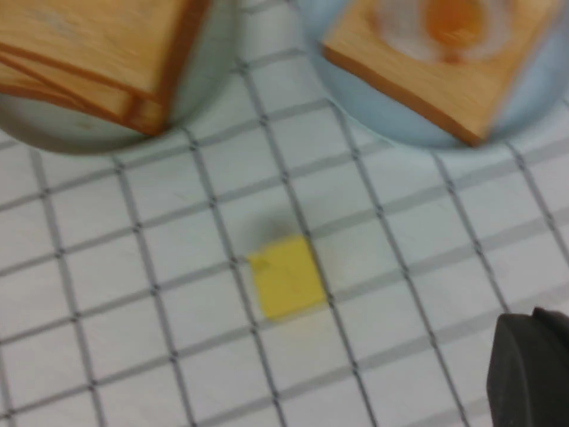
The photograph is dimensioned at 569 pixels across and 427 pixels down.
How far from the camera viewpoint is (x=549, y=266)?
0.314m

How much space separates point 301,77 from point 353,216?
104mm

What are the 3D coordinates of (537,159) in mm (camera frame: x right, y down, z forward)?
(163, -35, 335)

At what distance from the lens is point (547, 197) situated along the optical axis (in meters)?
0.327

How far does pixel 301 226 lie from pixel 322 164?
0.144 ft

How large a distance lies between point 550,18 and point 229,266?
0.860ft

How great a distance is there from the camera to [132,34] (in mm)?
332

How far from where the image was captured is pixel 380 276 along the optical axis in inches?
12.61

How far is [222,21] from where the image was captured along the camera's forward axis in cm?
37.2

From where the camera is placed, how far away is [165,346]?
31.9 centimetres

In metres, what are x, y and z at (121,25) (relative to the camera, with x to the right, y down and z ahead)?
(-0.098, -0.113, 0.334)

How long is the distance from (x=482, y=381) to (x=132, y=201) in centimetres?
23.8

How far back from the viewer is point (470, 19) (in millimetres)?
333

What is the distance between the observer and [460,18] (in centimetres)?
33.3

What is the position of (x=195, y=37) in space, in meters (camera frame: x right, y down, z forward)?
(-0.057, -0.115, 0.357)

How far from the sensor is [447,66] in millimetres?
324

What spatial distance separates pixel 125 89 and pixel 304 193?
123mm

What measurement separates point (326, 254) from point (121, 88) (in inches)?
6.14
